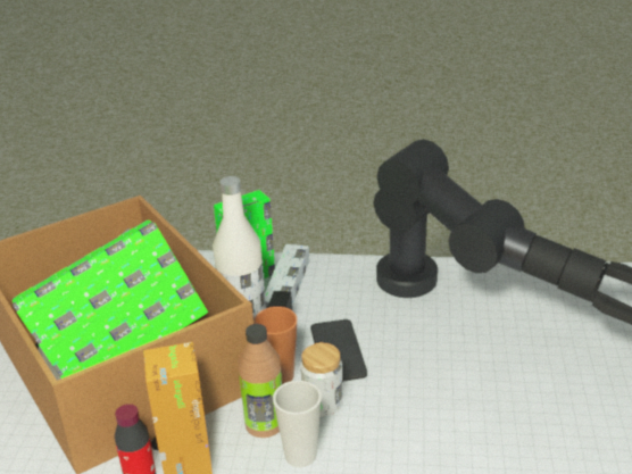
**Question:** At what distance from the camera does the box seen at [289, 271] appear? Measure in m.
**Answer:** 1.58

**Question:** How far is the phone seen at [346, 343] from where the picture was taken? Measure in m.
**Answer:** 1.44

**Question:** Say how much deeper pixel [476, 348] sits than pixel [146, 434]. Measure in m.
**Answer:** 0.26

**Question:** Tell me if the jar seen at [324, 375] is beyond 0.8 m from the camera.
**Answer:** Yes

**Question:** Distance from camera to pixel [547, 375]: does it exceed 1 m?
**Answer:** Yes

**Question:** Please determine how far apart the jar seen at [324, 375] and the box seen at [289, 271] are. Measure in m.
**Answer:** 0.35

**Question:** What's the range from the camera to pixel [104, 430]? Measure in m.
**Answer:** 1.23

**Question:** Pixel [430, 179] is how far from the camera? Measure in m.
**Answer:** 1.41

